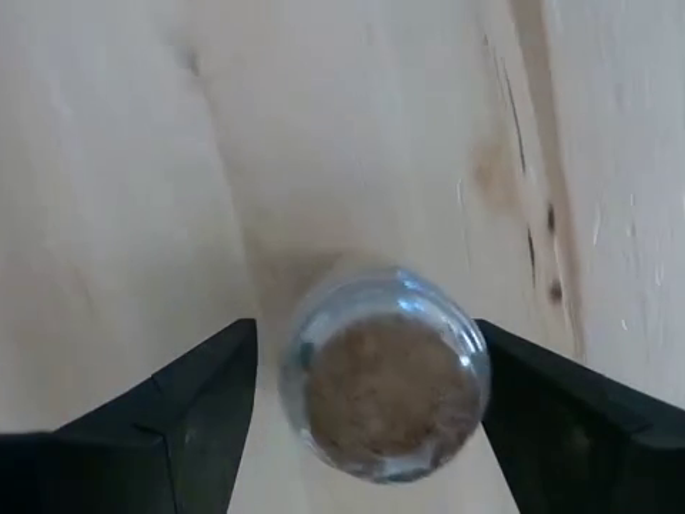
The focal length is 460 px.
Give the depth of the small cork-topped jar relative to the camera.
8.1 centimetres
